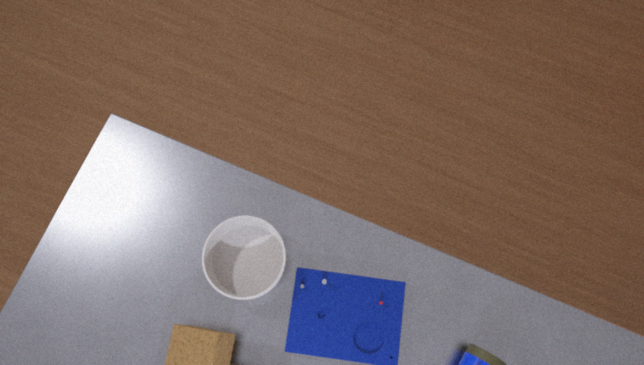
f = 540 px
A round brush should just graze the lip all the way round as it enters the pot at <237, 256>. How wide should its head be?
~12.2 centimeters

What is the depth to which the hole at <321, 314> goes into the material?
~0.4 centimeters

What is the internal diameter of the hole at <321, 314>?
~1.2 centimeters

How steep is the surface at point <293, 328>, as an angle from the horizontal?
~0°

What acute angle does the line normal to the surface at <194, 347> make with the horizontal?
~64°

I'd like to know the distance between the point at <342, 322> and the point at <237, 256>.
~19.8 centimeters

